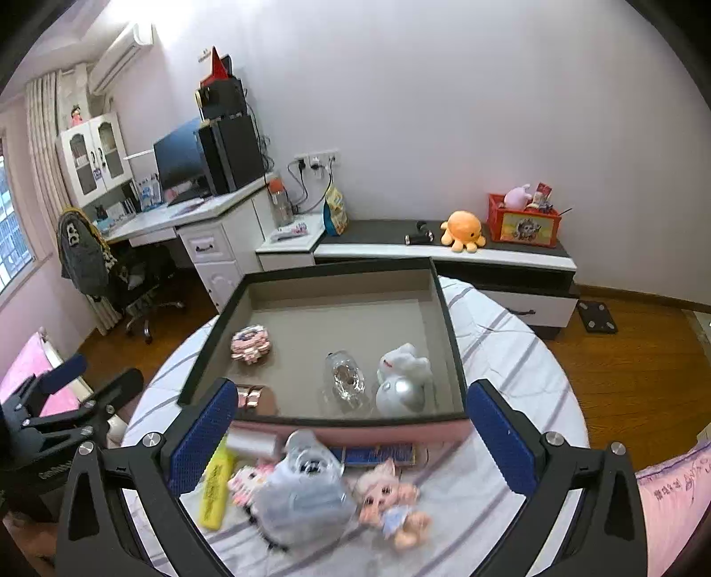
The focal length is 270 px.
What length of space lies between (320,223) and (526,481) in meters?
1.382

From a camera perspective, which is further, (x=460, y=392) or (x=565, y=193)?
(x=565, y=193)

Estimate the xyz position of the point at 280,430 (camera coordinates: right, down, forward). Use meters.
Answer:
(-0.061, 0.110, 0.216)

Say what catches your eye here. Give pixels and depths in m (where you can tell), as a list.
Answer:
- doll (391, 502): 0.164 m
- box (445, 311): 0.286 m
- clear jar (302, 484)
- bottle (347, 377): 0.270 m

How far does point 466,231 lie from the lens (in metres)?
1.006

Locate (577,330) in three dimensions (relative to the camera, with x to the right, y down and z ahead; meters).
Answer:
(1.197, 0.139, 1.073)

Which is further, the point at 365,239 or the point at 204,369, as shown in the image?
the point at 365,239

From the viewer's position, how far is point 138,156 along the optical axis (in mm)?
1470

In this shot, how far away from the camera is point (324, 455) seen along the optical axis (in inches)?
7.81

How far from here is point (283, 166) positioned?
132.2 cm

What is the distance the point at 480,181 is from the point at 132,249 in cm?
205.3

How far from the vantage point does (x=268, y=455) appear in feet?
0.681

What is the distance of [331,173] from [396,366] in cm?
127.4

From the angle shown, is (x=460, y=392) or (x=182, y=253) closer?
(x=460, y=392)

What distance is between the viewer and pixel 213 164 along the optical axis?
3.408ft

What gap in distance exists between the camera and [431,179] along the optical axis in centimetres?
118.7

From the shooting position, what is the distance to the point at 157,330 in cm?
159.3

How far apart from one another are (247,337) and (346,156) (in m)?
1.185
